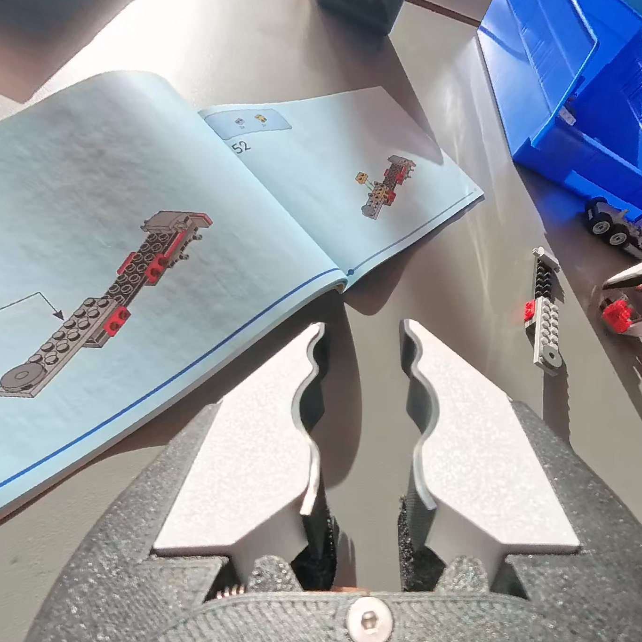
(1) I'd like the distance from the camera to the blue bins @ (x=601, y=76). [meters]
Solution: About 0.530 meters.
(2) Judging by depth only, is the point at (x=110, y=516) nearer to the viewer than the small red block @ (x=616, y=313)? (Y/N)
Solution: Y
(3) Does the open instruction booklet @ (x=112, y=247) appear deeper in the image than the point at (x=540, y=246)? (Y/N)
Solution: N
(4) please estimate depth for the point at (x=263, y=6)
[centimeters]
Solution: Roughly 33.3 centimeters.
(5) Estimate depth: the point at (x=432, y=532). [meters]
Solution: The point at (x=432, y=532) sits about 0.065 meters away.
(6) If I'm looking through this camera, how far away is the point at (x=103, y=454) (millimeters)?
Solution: Maybe 132 millimeters.
